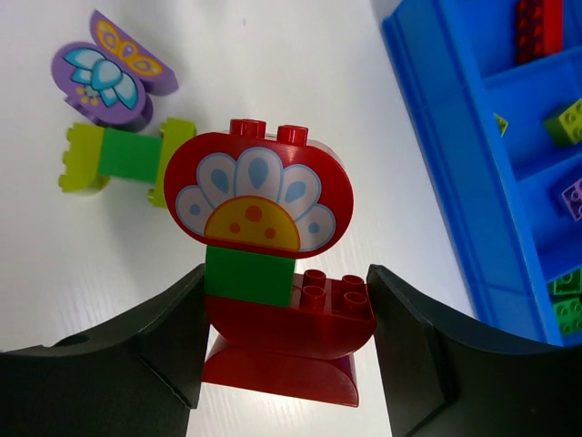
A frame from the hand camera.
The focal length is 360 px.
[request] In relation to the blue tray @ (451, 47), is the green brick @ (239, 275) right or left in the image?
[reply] Left.
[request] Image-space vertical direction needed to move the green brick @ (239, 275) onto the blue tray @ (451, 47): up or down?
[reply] Up.
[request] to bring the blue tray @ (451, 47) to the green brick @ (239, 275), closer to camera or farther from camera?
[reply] Closer.
